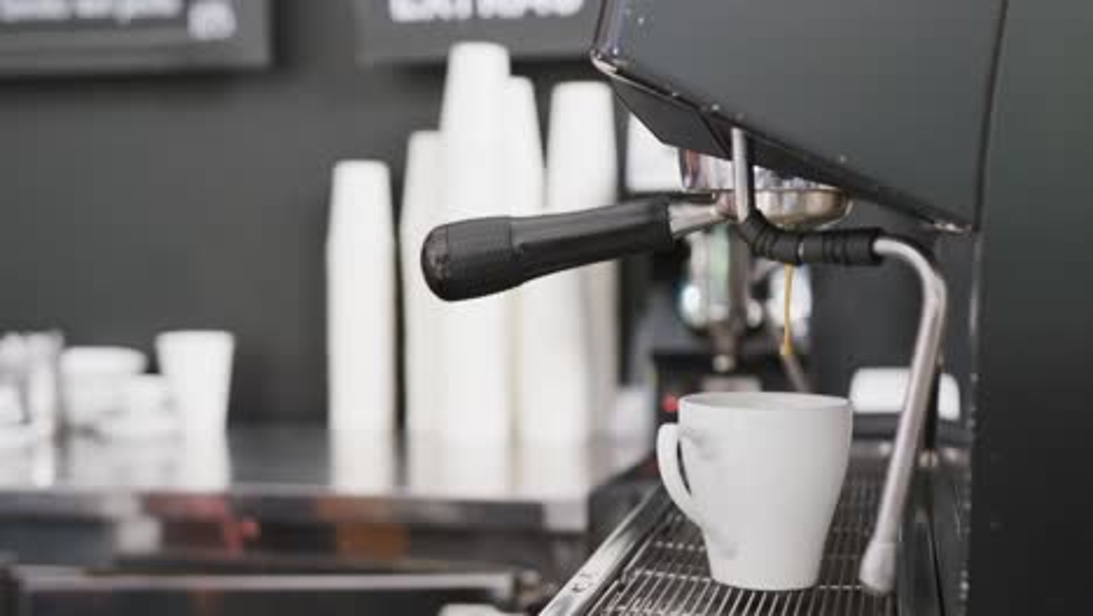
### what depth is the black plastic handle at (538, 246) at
about 99.1 cm

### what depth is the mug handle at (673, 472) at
about 105.3 cm

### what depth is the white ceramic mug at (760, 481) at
about 103.1 cm

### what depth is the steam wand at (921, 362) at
about 89.3 cm

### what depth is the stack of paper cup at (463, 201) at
about 184.6 cm

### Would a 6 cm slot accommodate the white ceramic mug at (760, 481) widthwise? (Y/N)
N

